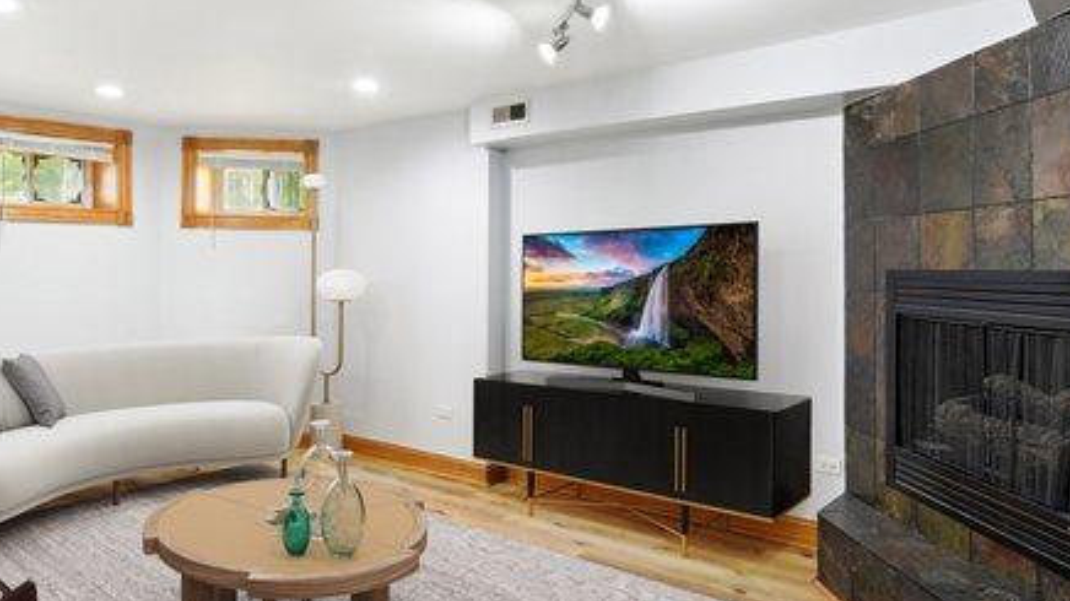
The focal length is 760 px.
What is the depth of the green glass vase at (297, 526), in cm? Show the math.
Opposite edges: (296, 486), (295, 557)
True size ≈ 22.3 cm
Apparent size = √((296 − 295)² + (557 − 486)²) = 71 px
Distance from the camera = focal length × true size ÷ apparent size = 760 × 22.3 ÷ 71 = 238.7 cm
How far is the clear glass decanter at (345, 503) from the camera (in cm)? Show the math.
Opposite edges: (349, 452), (336, 557)
True size ≈ 33.5 cm
Apparent size = √((349 − 336)² + (557 − 452)²) = 106 px
Distance from the camera = focal length × true size ÷ apparent size = 760 × 33.5 ÷ 106 = 240.2 cm
